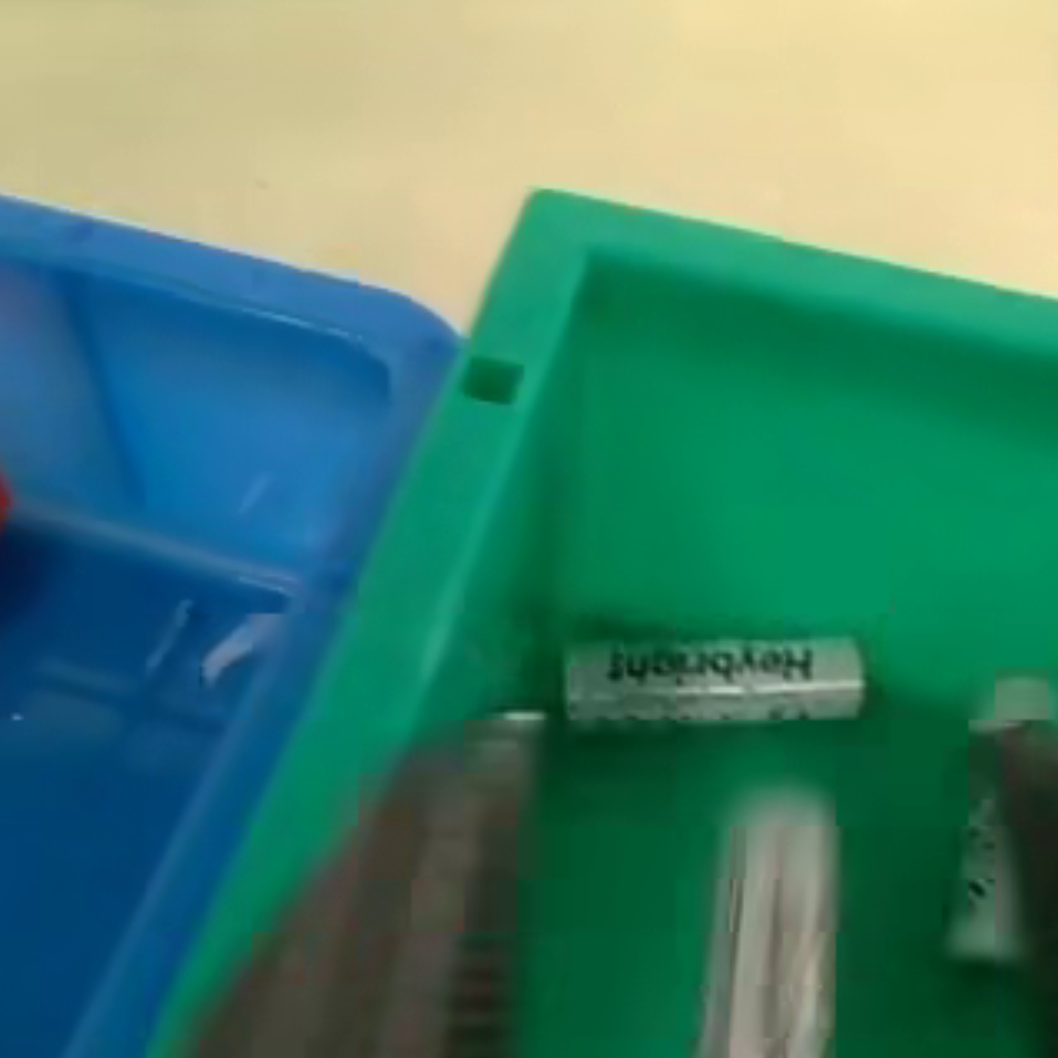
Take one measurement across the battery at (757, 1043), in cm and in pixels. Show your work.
True span ≈ 1.7 cm
Edges: (696, 1041), (826, 1046)
Span in the image = √((826 - 696)² + (1046 - 1041)²) = 130 px
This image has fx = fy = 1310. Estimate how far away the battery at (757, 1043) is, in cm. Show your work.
Depth = focal length · true span / span in the image = 1310 · 1.7 / 130 = 17.1 cm
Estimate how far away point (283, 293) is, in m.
0.181
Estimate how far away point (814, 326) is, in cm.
16.6
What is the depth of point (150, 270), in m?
0.182
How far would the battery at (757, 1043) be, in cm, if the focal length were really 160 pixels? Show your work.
Depth = focal length · true span / span in the image = 160 · 1.7 / 130 = 2.1 cm
